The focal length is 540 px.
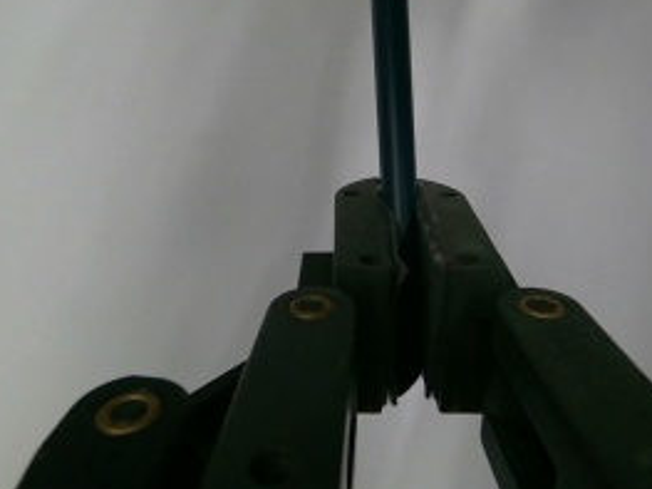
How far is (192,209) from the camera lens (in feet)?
0.544

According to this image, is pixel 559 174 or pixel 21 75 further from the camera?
pixel 21 75

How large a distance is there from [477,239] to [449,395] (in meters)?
0.025

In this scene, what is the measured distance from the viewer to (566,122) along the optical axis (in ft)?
0.533

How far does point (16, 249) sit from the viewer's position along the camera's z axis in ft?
0.549

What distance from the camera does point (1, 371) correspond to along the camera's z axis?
0.519 ft

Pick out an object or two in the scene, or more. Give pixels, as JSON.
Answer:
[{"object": "dark blue handle", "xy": [392, 88]}]

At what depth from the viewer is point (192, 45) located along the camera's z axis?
0.181 metres

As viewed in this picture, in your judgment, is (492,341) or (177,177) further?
(177,177)

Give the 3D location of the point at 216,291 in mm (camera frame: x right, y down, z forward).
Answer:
(-31, 14, 159)

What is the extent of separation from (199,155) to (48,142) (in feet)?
0.163

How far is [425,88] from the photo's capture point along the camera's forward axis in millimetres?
170

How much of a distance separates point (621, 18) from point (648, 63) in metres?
0.018

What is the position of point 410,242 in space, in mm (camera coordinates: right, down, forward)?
(15, 0, 97)

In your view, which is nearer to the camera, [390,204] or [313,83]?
[390,204]

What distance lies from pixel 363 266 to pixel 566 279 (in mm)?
93

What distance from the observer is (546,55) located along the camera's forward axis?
0.555 feet

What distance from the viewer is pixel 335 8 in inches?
7.10
